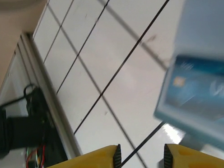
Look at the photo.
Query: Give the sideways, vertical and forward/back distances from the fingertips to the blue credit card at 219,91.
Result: 69 millimetres to the right, 1 millimetre up, 69 millimetres forward
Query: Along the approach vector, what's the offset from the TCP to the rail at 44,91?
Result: 279 millimetres
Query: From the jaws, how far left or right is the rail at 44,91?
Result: 212 millimetres to the left
